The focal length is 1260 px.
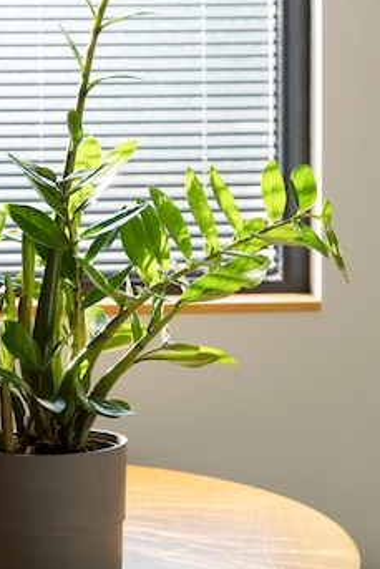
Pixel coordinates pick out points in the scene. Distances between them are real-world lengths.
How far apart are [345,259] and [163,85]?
45 cm

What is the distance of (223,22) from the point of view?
223 cm

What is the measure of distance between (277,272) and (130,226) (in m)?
0.89

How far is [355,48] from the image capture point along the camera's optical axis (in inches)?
82.9

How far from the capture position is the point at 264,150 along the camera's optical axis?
2253 millimetres

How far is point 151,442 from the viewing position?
2113mm

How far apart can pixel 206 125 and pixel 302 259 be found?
30 cm

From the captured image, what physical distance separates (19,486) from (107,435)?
0.49 feet

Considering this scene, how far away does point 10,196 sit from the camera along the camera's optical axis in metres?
2.22

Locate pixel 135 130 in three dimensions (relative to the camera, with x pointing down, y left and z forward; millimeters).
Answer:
(-274, 97, 2238)

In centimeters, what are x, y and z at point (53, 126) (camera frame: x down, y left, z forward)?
(-28, 24, 221)

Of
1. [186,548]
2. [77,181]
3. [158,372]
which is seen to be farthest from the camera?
[158,372]

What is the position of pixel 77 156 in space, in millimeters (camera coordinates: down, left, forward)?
(-150, 132, 1471)

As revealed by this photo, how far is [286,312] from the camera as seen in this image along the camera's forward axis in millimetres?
2120

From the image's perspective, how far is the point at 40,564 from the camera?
1.32m

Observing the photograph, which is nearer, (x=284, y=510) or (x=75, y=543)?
(x=75, y=543)

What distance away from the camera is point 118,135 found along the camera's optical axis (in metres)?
2.24

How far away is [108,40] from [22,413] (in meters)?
1.03

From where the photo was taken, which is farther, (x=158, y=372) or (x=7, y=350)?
(x=158, y=372)

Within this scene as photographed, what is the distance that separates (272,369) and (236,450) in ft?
0.50

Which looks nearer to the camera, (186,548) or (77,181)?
(77,181)

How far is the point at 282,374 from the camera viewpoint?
2125 millimetres

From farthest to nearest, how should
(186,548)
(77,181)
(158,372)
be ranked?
1. (158,372)
2. (186,548)
3. (77,181)
